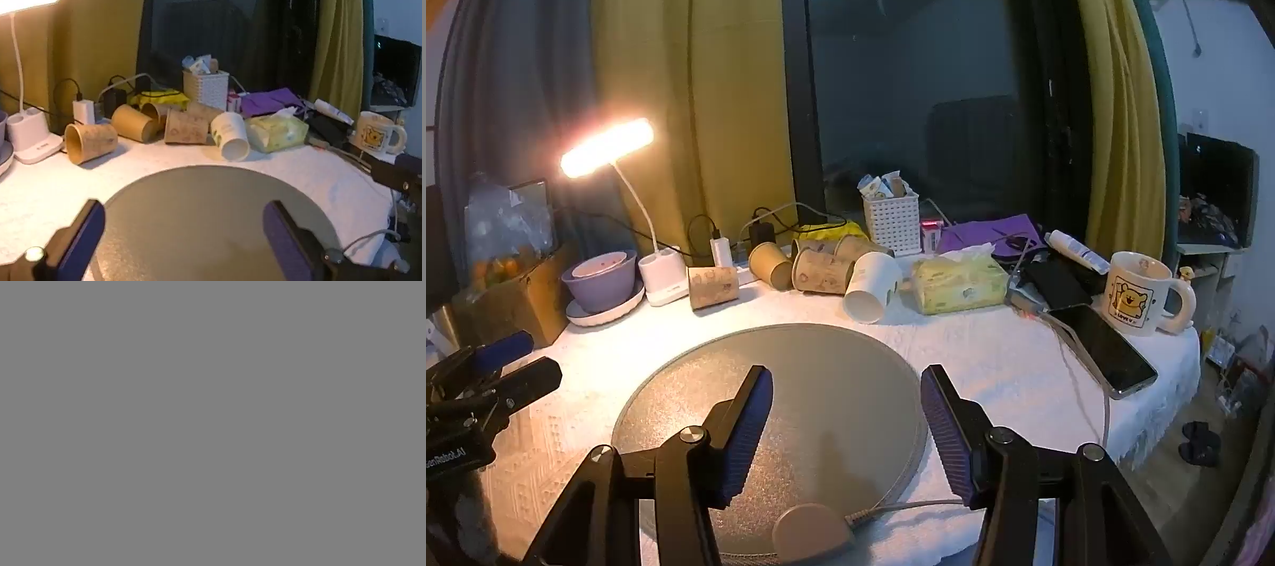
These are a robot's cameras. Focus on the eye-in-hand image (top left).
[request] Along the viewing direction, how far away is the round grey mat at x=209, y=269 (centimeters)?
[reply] 24.2 centimeters.
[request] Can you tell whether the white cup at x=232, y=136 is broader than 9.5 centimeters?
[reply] No.
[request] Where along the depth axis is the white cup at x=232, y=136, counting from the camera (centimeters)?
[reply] 44.6 centimeters.
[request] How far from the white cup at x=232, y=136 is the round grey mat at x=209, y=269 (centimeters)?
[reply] 25.5 centimeters.
